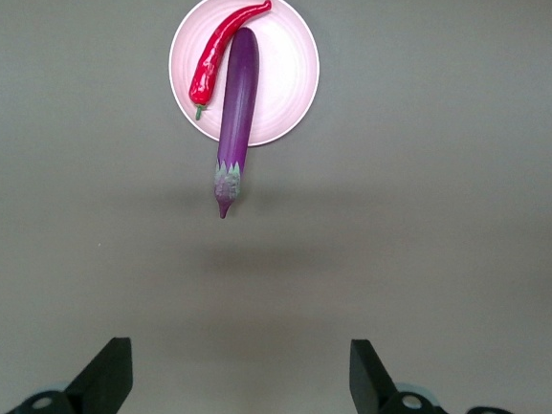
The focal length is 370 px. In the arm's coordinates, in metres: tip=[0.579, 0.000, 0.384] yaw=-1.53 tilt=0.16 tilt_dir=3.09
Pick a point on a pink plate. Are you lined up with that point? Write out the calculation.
Pink plate: pixel (286, 70)
Where the gripper would land: (262, 184)
Offset right in the picture ≈ 0.036 m
Offset up in the picture ≈ 0.158 m
Picture right, in the arm's axes = (cos(yaw), sin(yaw)) = (cos(-1.53), sin(-1.53)) = (0.041, -0.999)
Picture up, in the arm's axes = (-sin(yaw), cos(yaw)) = (0.999, 0.041)
Move = offset right × picture right + offset up × picture up = 0.036 × (0.041, -0.999) + 0.158 × (0.999, 0.041) = (0.159, -0.029) m
Goal = tip + move = (0.579, 0.000) + (0.159, -0.029) = (0.738, -0.029) m
Distance to move = √(0.159² + (-0.029)²) = 0.162 m
Lined up (within 0.02 m)? 0.162 ≥ 0.02, so no
